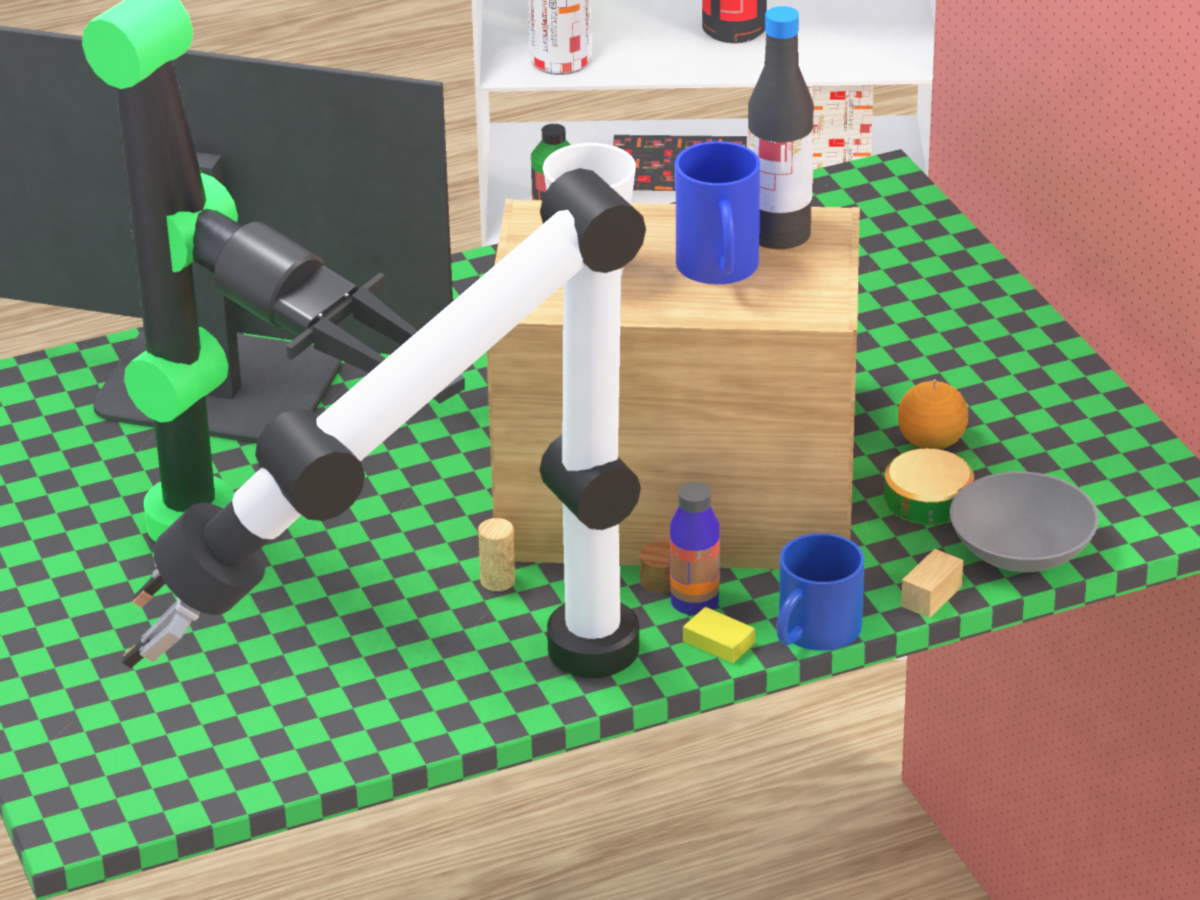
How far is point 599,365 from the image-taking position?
3.073 metres

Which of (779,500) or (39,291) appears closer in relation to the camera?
(779,500)

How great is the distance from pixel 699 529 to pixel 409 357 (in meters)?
0.466

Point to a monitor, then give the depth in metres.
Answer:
(279, 170), 3.460 metres

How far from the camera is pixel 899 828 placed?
450.0 centimetres

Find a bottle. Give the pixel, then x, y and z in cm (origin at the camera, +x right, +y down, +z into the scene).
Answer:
(782,135), at (16.6, -28.6, 326.2)

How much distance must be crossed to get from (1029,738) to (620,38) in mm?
977

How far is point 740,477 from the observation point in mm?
3321

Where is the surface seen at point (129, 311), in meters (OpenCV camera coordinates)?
(-0.473, -0.139, 3.611)

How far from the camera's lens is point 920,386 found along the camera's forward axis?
351.4 centimetres

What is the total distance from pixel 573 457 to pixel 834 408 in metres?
0.276

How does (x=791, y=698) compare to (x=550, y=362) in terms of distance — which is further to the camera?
(x=791, y=698)

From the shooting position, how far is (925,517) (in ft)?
11.229

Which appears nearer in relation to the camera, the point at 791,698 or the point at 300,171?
the point at 300,171

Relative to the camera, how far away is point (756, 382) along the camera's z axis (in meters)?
3.258

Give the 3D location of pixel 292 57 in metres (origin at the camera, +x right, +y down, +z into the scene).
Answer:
(-0.525, -0.670, 6.127)

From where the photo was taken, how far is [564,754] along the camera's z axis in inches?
182.14

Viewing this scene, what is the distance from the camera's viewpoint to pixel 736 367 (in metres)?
3.249

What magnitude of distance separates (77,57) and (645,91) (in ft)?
8.655
